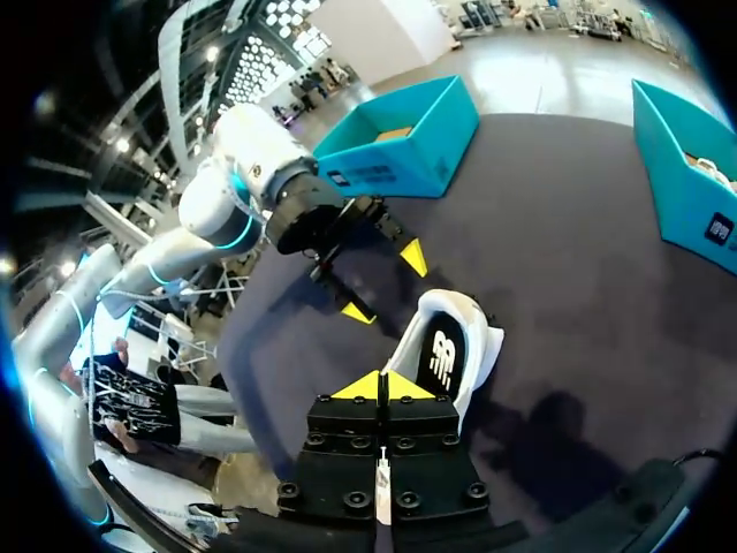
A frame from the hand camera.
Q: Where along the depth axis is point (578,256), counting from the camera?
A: Approximately 249 mm.
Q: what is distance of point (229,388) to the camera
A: Estimated at 547 mm.
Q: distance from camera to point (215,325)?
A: About 2821 mm from the camera.
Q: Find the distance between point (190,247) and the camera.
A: It's about 312 mm away.
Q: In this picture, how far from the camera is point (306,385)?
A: That's 402 mm.
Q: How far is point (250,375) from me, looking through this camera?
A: Roughly 514 mm from the viewpoint.
